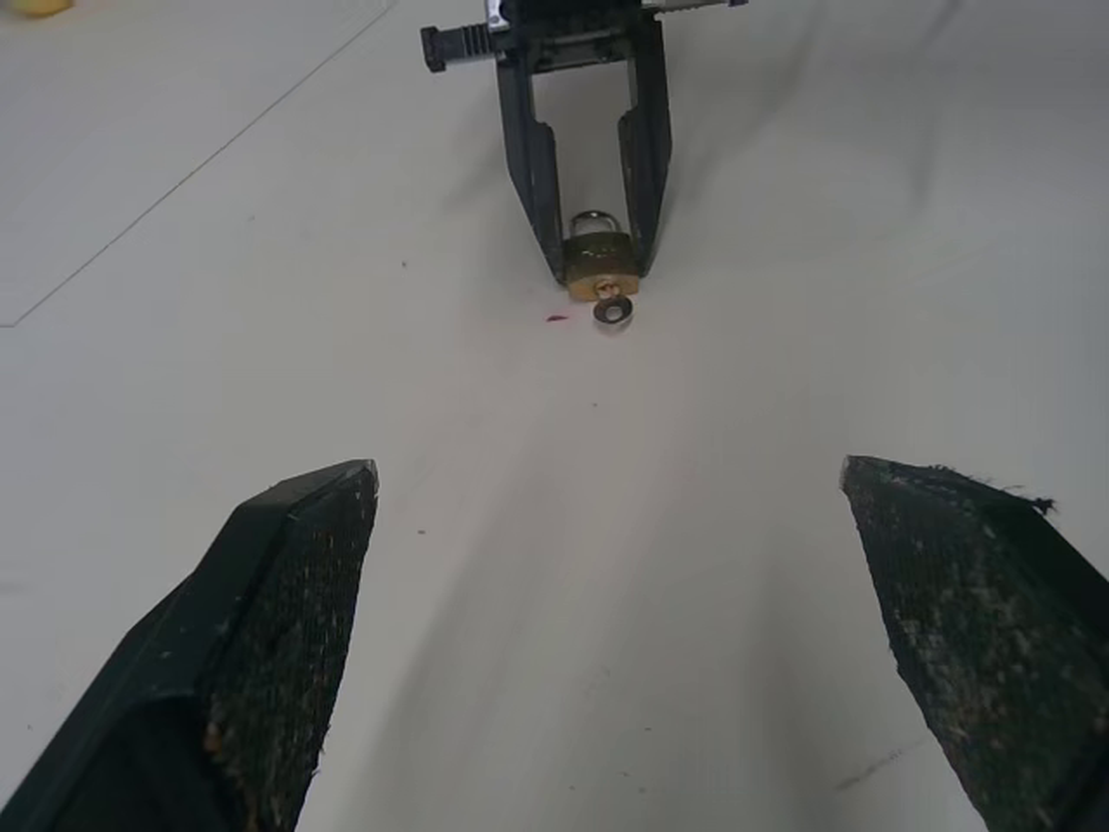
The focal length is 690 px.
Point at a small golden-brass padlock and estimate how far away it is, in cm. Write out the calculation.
Pixel: (602, 269)
Edge pixels: (565, 256), (633, 256)
Size in the image = 633 - 565 = 68 px
Actual size ≈ 2.3 cm
Depth = focal length · actual size / size in the image = 690 · 2.3 / 68 = 23.3 cm
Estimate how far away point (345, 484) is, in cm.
8.9
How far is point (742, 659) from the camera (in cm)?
14.9
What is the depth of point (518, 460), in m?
0.195
